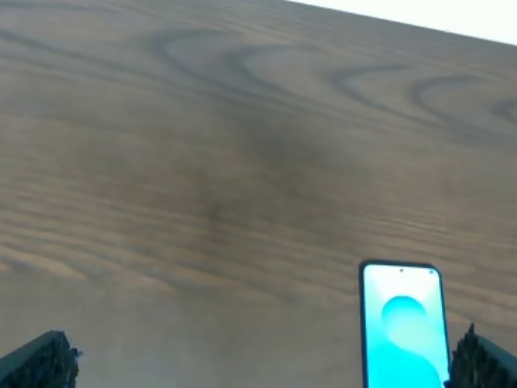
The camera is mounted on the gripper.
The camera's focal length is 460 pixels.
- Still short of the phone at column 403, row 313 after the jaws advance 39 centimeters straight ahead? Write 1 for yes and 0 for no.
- 0
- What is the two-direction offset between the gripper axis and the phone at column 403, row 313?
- right: 11.9 centimeters, down: 19.6 centimeters
